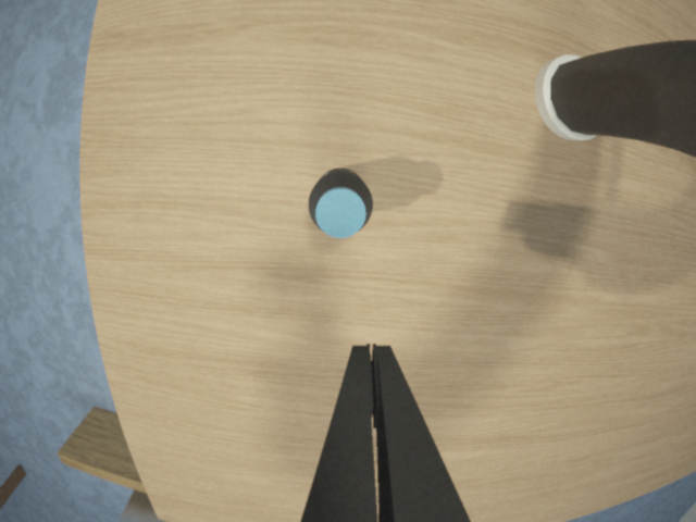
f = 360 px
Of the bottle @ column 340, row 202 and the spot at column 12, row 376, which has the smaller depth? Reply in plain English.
Weighing the bottle @ column 340, row 202 against the spot at column 12, row 376 for camera distance, the nearer is the bottle @ column 340, row 202.
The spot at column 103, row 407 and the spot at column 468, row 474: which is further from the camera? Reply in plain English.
Between the spot at column 103, row 407 and the spot at column 468, row 474, the more distant from the lens is the spot at column 103, row 407.
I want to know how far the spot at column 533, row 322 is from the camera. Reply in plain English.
Seen from the camera, the spot at column 533, row 322 lies at a depth of 37.6 cm.
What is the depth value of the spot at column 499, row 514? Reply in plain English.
The distance from the camera to the spot at column 499, row 514 comes out to 49.6 cm.
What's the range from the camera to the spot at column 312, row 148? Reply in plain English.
From the viewpoint of this photo, the spot at column 312, row 148 is 31.7 cm away.
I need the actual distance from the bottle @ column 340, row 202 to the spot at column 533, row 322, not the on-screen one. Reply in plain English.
The distance of the bottle @ column 340, row 202 from the spot at column 533, row 322 is about 29.3 cm.
